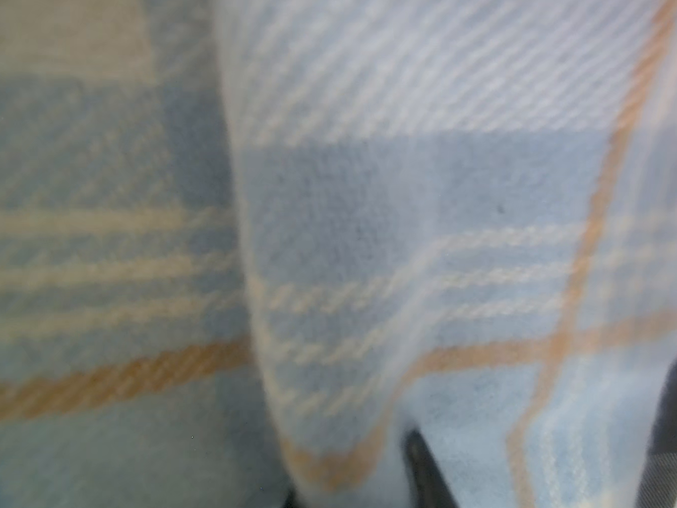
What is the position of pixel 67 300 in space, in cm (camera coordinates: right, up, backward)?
(-4.4, -0.7, -6.0)

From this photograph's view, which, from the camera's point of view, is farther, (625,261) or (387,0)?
(625,261)

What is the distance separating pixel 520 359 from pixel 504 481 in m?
0.05

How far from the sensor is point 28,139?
0.05 m

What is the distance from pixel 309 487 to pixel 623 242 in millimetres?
88

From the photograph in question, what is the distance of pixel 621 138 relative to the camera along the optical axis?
62 mm

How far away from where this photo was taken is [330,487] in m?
0.07

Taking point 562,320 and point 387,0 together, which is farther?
point 562,320

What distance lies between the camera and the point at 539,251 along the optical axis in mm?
71

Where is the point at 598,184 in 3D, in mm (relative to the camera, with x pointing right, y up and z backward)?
(54, 13, -65)

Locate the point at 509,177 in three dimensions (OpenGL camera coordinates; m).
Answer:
(0.033, 0.014, -0.062)

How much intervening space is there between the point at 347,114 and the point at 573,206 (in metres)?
0.05

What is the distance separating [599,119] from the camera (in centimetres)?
5.9

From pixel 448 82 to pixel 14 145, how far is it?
6.3 cm

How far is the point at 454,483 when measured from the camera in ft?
0.33

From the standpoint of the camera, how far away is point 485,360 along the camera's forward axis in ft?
0.28

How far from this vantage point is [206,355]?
0.241ft

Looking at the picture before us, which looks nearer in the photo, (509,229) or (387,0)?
(387,0)

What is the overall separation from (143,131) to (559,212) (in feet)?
0.25

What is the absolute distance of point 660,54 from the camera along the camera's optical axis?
0.186 ft

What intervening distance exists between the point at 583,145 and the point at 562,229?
1.7 cm
